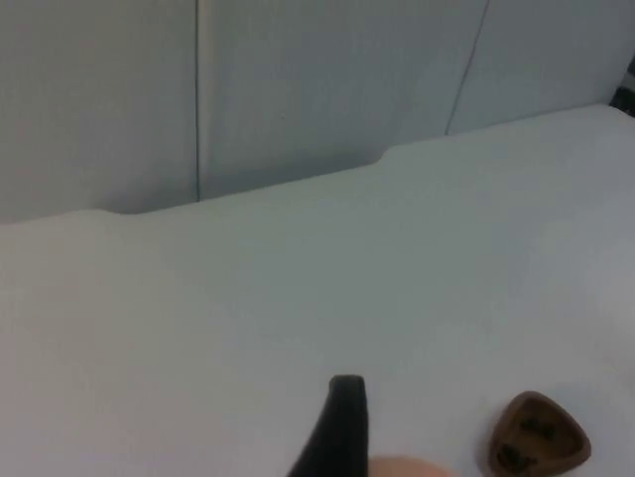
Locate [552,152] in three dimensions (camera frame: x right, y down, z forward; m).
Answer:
(0.358, -0.150, 0.950)

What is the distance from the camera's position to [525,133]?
98.8cm

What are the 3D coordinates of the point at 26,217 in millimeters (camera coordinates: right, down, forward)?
(-323, -35, 673)

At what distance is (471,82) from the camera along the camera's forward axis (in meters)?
0.90

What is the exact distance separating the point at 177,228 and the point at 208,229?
36 millimetres

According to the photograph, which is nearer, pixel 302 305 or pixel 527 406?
pixel 527 406

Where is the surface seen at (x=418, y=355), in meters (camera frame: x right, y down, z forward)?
(0.096, 0.105, 0.604)

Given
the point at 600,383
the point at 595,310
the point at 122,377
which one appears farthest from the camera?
the point at 595,310

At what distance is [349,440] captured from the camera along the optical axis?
9.0 centimetres

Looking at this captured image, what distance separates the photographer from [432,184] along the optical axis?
84.2cm

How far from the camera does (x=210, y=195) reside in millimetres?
787

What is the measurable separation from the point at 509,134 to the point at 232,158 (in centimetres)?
47.0

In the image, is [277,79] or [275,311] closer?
[275,311]

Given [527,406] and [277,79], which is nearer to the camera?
[527,406]

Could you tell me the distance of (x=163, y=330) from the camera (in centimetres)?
58.8

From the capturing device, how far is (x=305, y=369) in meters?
0.57

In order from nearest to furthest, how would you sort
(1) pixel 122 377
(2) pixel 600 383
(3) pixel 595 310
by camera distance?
(1) pixel 122 377, (2) pixel 600 383, (3) pixel 595 310

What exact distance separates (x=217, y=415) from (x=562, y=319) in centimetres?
38.5

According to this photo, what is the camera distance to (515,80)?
0.94 m

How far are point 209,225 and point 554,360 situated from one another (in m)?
0.41

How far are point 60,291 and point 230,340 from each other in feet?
0.59

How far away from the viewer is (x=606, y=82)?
1.07m

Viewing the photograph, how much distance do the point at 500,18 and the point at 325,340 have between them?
0.52 m
